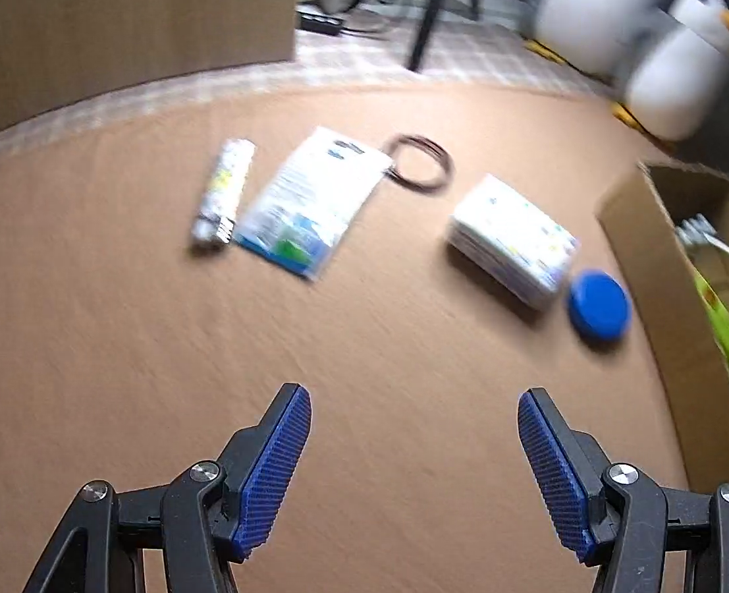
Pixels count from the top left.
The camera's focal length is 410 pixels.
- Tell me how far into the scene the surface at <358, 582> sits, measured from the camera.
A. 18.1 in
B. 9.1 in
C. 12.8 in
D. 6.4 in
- D
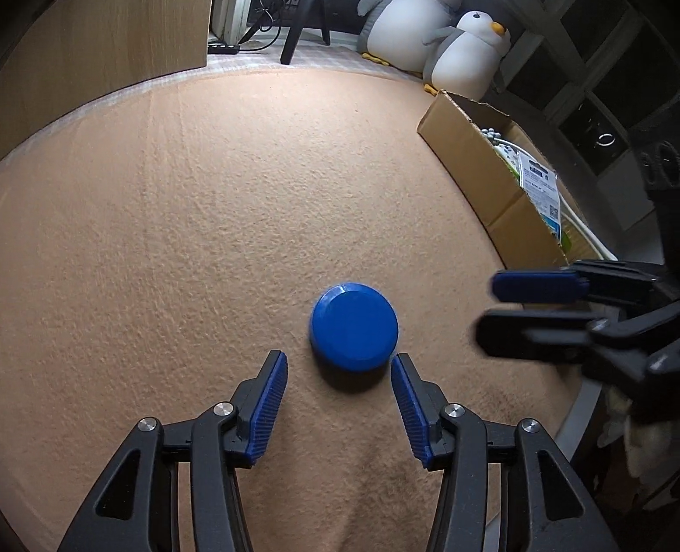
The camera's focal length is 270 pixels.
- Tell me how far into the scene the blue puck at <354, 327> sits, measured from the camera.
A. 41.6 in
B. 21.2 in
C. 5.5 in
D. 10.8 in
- C
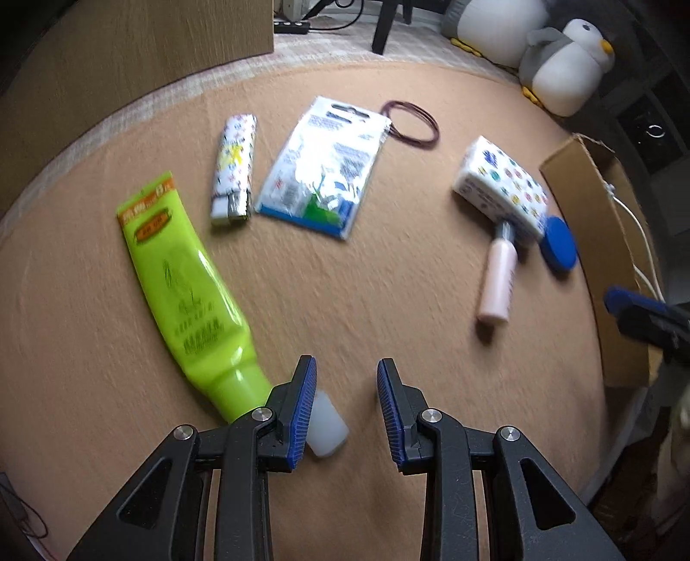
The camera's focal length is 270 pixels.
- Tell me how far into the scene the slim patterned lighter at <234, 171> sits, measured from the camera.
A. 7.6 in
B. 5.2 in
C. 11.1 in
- B
